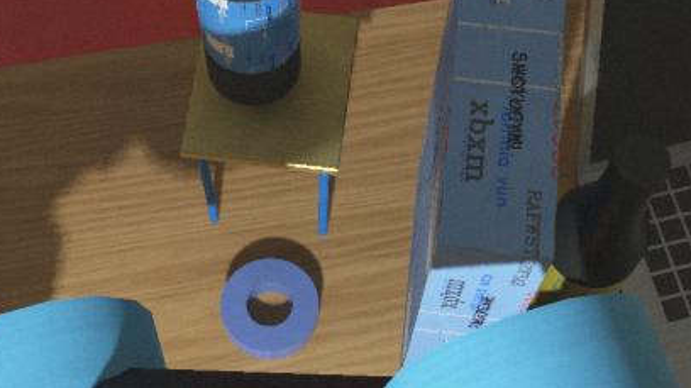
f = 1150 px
what is distance between the box at <490, 141> and the spot at <297, 353>
Use inches.

11.3

From where this photo was taken, how far away is the bottle at <605, 224>? Use inches.

25.6

Estimate the true distance between the spot at <295, 273> and the bottle at <605, 224>. Use inches.

9.4

